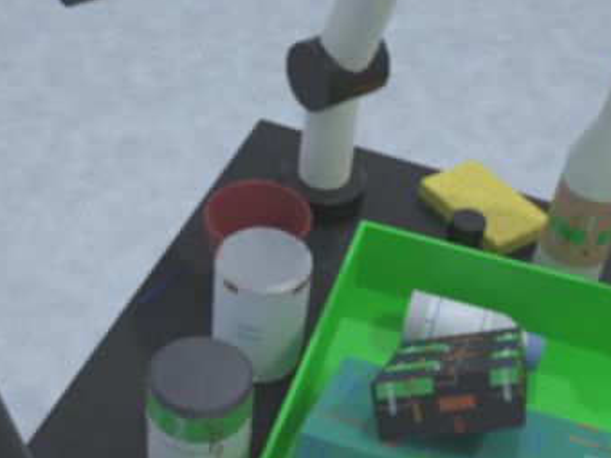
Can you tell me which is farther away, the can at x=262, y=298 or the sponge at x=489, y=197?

sponge

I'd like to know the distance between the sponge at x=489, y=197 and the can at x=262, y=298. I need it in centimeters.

32.8

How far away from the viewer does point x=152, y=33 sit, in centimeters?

287.2

